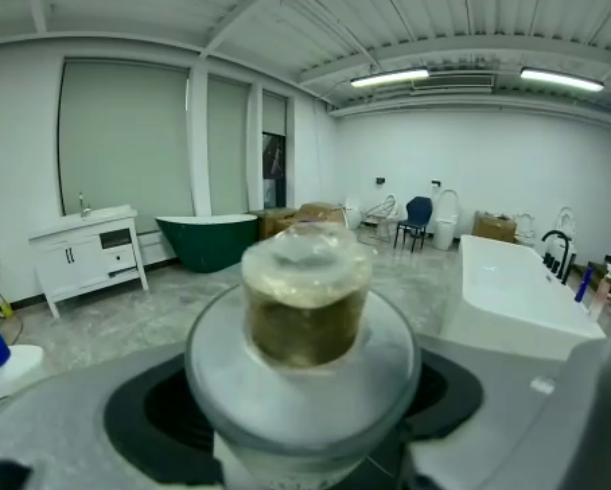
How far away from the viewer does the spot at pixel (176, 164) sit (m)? It's 2.185 metres away.
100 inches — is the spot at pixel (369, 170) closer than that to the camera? no
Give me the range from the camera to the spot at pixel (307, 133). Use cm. Around 369.2 centimetres.
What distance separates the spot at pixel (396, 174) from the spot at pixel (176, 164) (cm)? Around 389.1 centimetres.
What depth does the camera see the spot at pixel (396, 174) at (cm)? Roughly 386.1 centimetres from the viewpoint.
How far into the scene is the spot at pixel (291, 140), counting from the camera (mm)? It's roughly 3511 millimetres from the lens.
